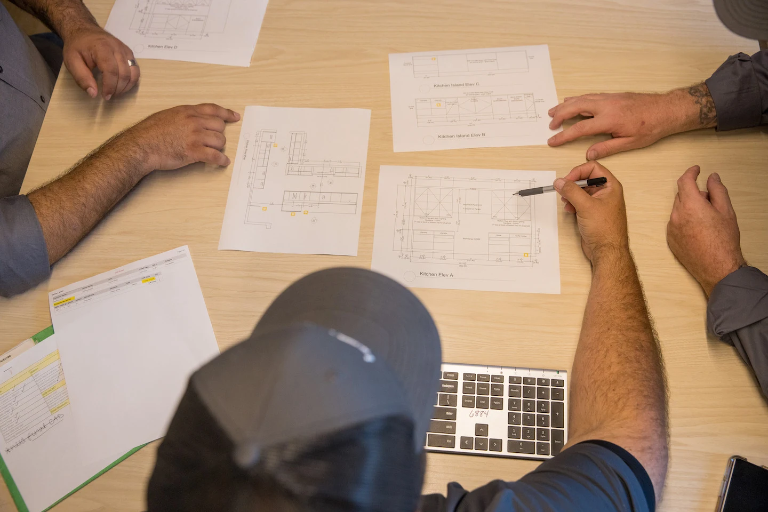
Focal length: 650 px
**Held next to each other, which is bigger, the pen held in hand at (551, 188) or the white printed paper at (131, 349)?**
The white printed paper

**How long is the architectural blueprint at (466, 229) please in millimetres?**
Roughly 264 millimeters

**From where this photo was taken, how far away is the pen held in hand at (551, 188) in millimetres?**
Roughly 954 millimeters

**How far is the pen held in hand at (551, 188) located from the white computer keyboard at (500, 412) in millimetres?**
Roughly 334 millimeters

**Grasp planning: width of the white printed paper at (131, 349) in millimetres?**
Roughly 205 millimeters

